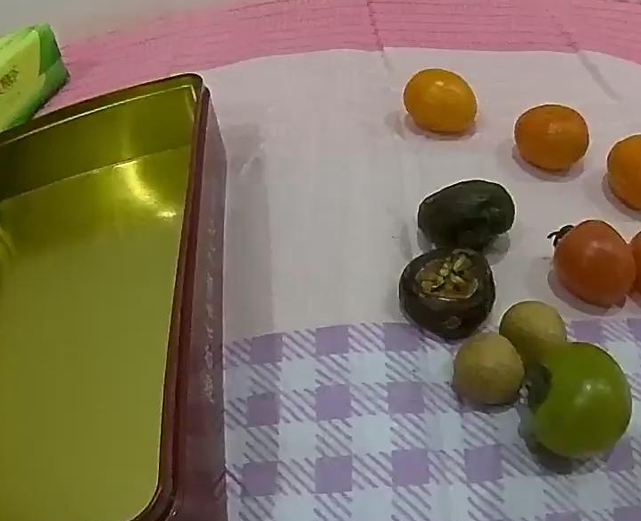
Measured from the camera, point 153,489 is 17.3cm away.
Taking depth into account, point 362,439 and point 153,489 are 7.5cm apart.
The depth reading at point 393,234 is 24.4cm.
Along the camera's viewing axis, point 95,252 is 26.2cm out.
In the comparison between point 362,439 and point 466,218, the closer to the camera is point 362,439.
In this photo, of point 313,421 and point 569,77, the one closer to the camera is point 313,421.
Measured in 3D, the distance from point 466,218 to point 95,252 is 17.5cm.
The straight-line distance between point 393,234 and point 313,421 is 9.6cm.
